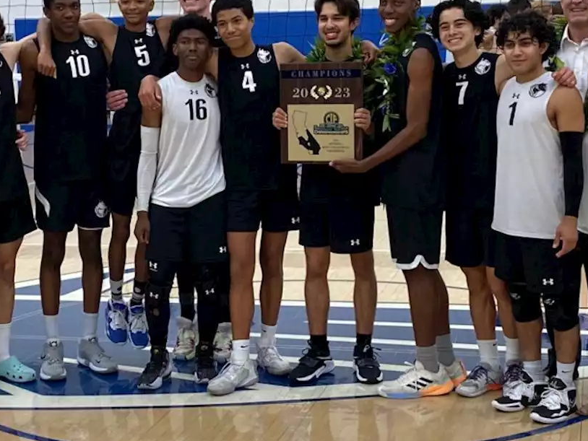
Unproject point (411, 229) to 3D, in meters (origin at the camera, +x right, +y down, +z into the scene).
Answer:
(0.50, 0.04, 4.42)

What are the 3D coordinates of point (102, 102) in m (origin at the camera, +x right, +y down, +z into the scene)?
(-0.91, -0.56, 4.80)

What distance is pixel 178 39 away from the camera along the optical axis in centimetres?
438

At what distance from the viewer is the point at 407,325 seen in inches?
225

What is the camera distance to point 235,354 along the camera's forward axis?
4.61m

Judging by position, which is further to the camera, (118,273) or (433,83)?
(118,273)

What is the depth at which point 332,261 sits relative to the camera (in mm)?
7511

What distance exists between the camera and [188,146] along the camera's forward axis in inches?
177

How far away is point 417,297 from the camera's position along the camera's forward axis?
14.8ft

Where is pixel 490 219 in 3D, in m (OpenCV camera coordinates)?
(0.82, 0.00, 4.35)

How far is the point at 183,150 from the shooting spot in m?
4.49

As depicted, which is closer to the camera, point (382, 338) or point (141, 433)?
point (141, 433)

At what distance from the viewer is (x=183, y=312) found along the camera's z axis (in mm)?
5291

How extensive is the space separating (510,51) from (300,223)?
1243 mm

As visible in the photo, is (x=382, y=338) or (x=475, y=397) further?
(x=382, y=338)

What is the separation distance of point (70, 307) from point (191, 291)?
3.94 ft

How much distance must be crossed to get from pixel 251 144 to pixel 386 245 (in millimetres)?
3899

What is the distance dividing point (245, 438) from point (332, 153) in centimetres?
128

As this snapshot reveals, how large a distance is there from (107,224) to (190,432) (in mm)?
1248

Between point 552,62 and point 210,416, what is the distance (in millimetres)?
2003

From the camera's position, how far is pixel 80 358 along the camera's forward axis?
501 centimetres
